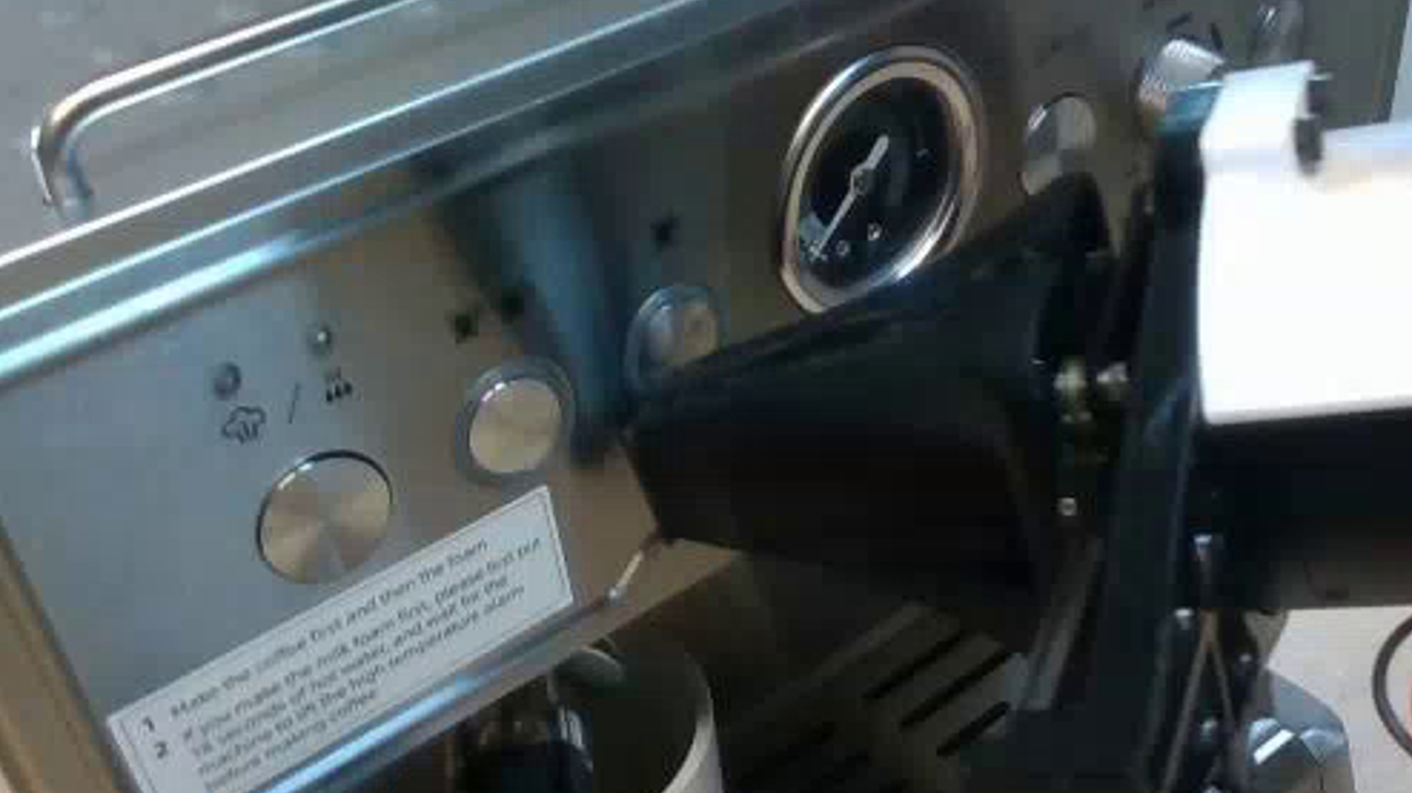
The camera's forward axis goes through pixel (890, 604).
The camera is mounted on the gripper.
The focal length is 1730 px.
With axes x right, y down, z forward, give the vector in cm that goes from the camera to the pale sticker.
(-8.7, 1.5, 24.1)
